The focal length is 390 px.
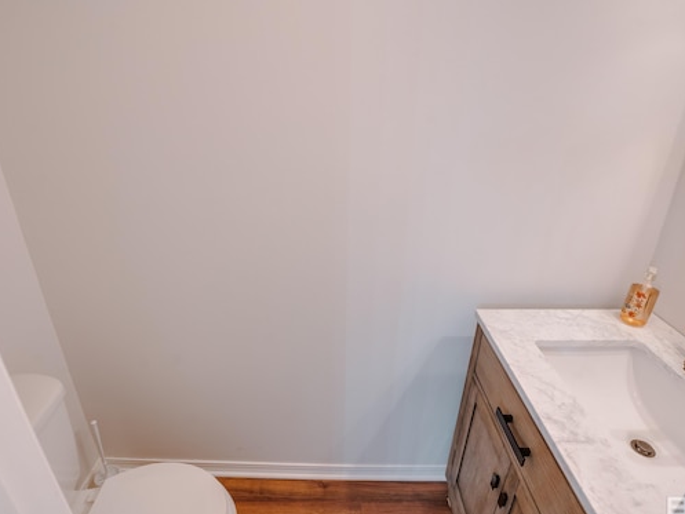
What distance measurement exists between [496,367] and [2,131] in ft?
5.33

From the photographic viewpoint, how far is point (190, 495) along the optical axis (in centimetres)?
114

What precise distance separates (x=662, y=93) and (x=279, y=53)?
1.08m

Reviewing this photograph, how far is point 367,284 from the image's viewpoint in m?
1.35

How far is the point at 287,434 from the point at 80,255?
1.05 meters

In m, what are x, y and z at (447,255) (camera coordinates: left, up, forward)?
(-0.35, 0.00, 1.33)

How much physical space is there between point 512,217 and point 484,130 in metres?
0.29

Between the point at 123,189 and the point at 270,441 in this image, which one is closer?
the point at 123,189

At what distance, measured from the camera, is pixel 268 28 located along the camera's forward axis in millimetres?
1056

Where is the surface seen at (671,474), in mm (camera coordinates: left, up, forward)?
(-766, -510, 943)

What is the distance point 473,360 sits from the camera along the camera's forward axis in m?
1.39

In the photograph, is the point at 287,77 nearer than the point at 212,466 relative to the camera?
Yes

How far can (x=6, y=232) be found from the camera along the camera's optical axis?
1178mm

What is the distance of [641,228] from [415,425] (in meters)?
1.07

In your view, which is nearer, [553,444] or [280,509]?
[553,444]

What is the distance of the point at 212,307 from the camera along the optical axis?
1.37 meters

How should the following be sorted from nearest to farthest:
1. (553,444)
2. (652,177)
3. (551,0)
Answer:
(553,444)
(551,0)
(652,177)

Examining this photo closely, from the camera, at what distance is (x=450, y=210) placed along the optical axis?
50.1 inches

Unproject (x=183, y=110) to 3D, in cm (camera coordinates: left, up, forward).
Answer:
(46, 42, 112)

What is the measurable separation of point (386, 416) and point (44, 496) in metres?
1.35

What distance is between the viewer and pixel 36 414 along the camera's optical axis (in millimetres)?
1000

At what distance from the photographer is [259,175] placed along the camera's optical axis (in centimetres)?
120

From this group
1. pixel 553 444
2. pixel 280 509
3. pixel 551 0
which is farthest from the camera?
pixel 280 509
